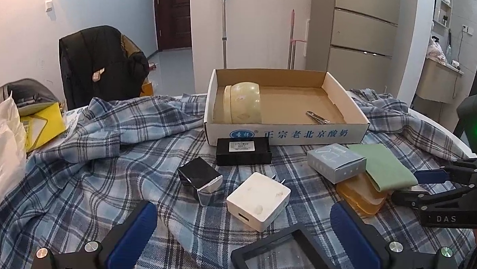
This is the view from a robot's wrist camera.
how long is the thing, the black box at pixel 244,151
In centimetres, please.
6.5 cm
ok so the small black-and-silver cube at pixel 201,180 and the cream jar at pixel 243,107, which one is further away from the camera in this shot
the cream jar
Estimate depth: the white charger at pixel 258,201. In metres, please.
0.188 m
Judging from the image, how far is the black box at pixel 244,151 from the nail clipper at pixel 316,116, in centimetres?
15.9 cm
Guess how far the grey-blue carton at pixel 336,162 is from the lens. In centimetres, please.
20.9 cm
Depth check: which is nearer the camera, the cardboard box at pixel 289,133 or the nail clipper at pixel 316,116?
the cardboard box
